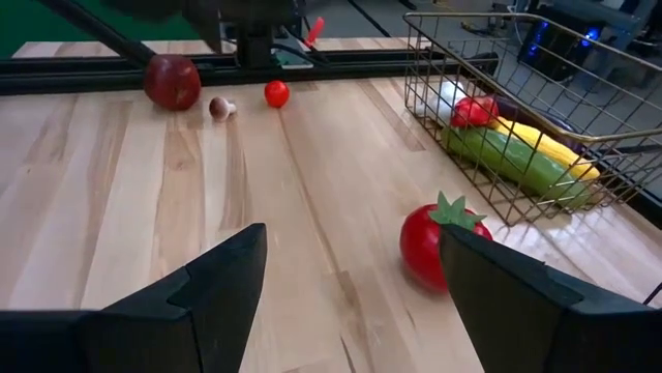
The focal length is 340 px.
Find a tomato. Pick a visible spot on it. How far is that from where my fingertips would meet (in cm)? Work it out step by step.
Where the fingertips would meet: at (361, 241), depth ~ 10.9 cm
Tomato: at (276, 91), depth ~ 44.7 cm
Forward = object depth - fingertip depth = 44.7 - 10.9 = 33.8 cm
Right of the fingertips ~ -7.9 cm
Down from the fingertips ~ -14.0 cm
Distance = sqrt(forward**2 + right**2 + down**2) = sqrt(33.8**2 + (-7.9)**2 + (-14.0)**2) = 37.4 cm
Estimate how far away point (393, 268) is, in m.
0.285
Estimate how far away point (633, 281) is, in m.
0.295
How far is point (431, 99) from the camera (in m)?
0.454
